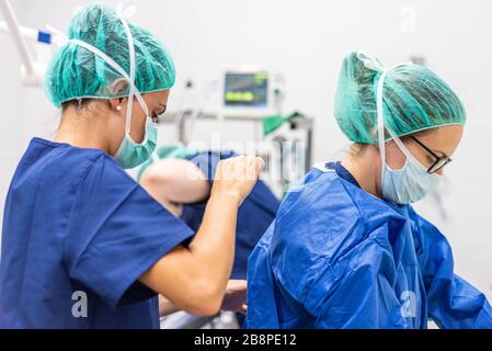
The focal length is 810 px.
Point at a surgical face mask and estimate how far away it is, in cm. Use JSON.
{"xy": [128, 145], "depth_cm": 141.1}
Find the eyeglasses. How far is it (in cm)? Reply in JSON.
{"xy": [437, 158], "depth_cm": 148.4}
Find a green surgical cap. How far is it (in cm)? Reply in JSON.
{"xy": [95, 70], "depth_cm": 135.8}
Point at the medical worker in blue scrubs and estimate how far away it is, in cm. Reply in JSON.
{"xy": [193, 196], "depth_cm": 200.7}
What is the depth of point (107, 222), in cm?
124.7
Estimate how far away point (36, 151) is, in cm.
137.0
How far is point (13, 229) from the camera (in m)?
1.319
